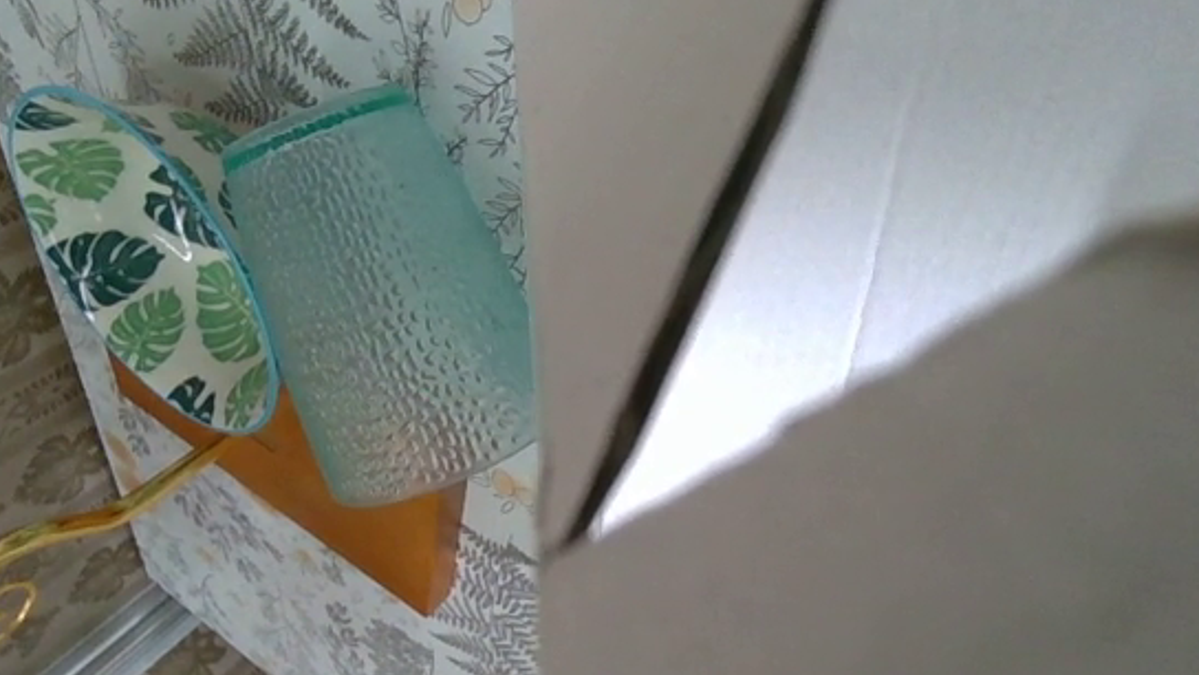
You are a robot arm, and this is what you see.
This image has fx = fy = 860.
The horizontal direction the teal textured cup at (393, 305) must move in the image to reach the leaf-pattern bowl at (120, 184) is left.
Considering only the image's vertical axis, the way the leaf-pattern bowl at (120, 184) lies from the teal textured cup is up.
